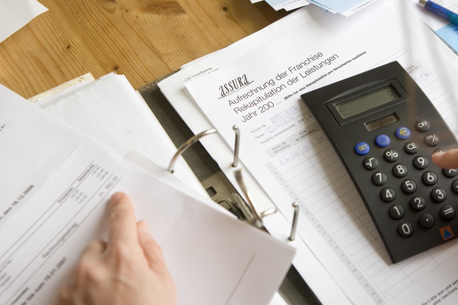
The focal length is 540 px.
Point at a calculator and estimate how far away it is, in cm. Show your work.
Pixel: (399, 160)
Endpoints: (345, 80), (452, 238)
Apparent size = √((452 − 345)² + (238 − 80)²) = 191 px
Actual size ≈ 16.7 cm
Depth = focal length × actual size ÷ apparent size = 540 × 16.7 ÷ 191 = 47.2 cm
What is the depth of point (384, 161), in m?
0.47
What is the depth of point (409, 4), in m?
0.58
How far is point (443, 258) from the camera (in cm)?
44.7
